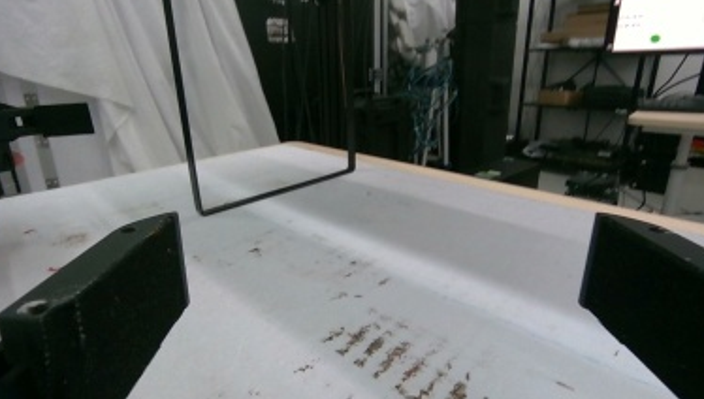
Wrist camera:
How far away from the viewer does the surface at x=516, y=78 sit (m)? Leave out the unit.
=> 3.12
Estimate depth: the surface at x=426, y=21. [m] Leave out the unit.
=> 2.72
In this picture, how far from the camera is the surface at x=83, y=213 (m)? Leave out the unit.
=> 0.39
